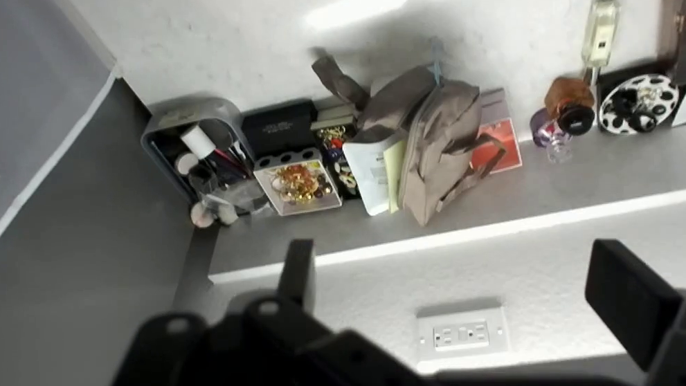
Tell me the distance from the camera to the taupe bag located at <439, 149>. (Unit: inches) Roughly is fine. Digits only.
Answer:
26
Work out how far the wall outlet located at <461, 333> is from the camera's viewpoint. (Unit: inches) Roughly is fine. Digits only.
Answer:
25
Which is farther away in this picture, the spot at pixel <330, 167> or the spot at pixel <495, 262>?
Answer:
spot at pixel <330, 167>
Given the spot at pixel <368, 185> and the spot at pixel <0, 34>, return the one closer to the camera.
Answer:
spot at pixel <0, 34>
